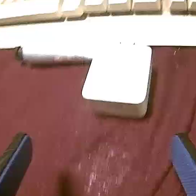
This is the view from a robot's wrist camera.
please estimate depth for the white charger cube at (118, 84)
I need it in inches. 6.0 inches
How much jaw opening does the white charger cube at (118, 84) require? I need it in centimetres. 4.6 centimetres
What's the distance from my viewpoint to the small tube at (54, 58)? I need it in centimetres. 19.7 centimetres
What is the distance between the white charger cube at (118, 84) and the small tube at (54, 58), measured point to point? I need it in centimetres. 7.4 centimetres
